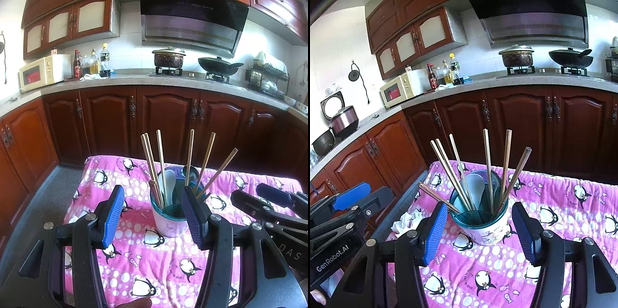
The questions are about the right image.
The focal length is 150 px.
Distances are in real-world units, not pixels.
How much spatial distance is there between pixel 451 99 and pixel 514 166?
2.217 ft

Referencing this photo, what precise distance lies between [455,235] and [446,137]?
3.043 feet

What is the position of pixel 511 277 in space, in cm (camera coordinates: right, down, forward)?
(9.1, 25.1, 20.7)

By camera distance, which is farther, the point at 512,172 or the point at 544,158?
the point at 544,158

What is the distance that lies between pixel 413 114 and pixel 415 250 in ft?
4.218

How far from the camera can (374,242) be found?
2.52 inches

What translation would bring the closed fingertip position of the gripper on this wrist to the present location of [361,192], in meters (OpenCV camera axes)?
(-0.146, -0.005, 0.025)

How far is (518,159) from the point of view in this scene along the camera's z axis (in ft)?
3.340

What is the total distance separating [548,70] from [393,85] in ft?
5.019

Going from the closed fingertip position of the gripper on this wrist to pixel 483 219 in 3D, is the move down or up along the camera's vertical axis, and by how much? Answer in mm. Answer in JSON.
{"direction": "down", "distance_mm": 92}

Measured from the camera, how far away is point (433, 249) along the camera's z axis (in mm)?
75

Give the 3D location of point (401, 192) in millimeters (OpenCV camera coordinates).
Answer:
(-600, 349, 1254)

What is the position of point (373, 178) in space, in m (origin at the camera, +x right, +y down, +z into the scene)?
(-0.731, 0.174, 1.005)

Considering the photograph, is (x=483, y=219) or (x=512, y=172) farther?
(x=512, y=172)

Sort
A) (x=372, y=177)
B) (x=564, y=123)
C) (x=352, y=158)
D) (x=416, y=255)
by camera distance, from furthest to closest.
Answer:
(x=372, y=177)
(x=352, y=158)
(x=564, y=123)
(x=416, y=255)

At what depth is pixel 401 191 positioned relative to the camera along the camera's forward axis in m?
1.259

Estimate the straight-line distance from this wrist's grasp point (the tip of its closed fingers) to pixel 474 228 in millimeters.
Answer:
135

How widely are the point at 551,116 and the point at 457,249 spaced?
82.5cm

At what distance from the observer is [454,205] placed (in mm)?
293

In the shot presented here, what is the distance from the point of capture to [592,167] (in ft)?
2.406

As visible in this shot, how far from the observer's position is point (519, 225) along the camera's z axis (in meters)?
0.091

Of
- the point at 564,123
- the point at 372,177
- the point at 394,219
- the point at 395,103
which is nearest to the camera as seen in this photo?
the point at 564,123

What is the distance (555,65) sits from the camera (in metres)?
0.922

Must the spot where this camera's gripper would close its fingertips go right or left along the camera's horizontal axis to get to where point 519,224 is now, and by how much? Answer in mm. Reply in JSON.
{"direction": "right", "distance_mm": 27}

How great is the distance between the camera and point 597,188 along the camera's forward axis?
25.1 centimetres

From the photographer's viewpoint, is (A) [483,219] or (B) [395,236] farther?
(B) [395,236]

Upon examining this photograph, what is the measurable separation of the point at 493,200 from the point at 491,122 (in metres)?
0.738
